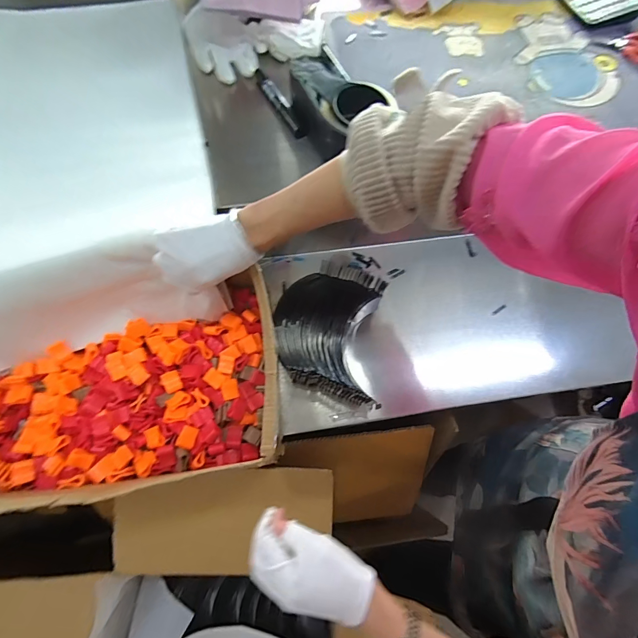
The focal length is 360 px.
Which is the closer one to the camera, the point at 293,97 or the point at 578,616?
the point at 578,616

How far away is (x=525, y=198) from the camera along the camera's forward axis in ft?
0.82

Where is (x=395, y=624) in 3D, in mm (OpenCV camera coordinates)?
(68, 270, 300)

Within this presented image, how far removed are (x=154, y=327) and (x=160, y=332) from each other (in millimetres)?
11

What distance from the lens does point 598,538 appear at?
8.03 inches

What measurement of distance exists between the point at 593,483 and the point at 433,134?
28.4 cm

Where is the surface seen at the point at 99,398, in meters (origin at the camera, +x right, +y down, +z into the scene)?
(-0.293, 0.108, 0.483)

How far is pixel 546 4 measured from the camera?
64.1 centimetres

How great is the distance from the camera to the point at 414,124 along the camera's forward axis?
0.31m

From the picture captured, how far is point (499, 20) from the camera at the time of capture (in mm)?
633

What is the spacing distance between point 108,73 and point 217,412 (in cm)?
50.0

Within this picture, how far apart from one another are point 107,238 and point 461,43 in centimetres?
64.5

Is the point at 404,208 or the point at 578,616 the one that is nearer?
the point at 578,616

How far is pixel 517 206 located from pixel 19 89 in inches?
26.32

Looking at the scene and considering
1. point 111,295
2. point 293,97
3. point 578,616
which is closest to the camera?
point 578,616

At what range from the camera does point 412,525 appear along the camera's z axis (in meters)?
0.74

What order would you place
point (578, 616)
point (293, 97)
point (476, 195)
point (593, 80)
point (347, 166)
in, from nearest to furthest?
1. point (578, 616)
2. point (476, 195)
3. point (347, 166)
4. point (293, 97)
5. point (593, 80)

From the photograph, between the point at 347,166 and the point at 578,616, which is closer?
the point at 578,616

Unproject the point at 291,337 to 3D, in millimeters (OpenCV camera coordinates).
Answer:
(-40, 28, 531)

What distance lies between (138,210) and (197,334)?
18.4cm

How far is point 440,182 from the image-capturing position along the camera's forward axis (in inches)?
11.72

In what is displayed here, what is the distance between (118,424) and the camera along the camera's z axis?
0.47 metres

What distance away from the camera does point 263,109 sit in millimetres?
552
